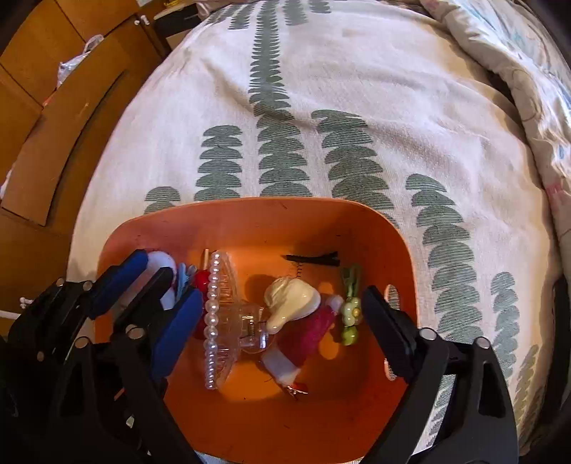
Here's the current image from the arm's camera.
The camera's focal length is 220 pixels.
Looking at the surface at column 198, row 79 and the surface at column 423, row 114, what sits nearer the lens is the surface at column 423, row 114.
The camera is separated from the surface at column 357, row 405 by 4.4 inches.
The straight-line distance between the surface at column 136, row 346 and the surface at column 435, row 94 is 13.7 inches.
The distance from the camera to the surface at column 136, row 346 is 2.3 inches.
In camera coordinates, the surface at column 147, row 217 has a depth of 5.0 inches.
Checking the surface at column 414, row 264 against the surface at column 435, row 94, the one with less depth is the surface at column 414, row 264.
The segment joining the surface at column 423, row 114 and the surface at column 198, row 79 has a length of 11.9 inches.
